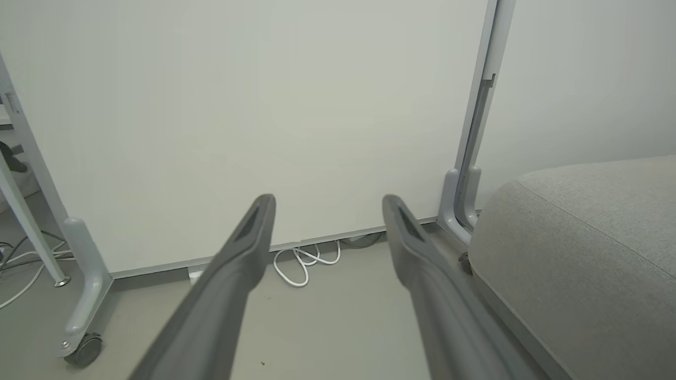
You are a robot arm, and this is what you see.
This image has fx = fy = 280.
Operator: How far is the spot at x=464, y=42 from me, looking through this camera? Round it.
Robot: 65 cm
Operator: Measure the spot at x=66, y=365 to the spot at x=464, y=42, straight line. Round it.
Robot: 112 cm
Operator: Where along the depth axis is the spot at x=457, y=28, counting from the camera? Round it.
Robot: 63 cm
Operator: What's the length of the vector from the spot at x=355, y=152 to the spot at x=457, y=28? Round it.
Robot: 37 cm
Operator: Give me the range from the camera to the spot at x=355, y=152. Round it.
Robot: 70 cm
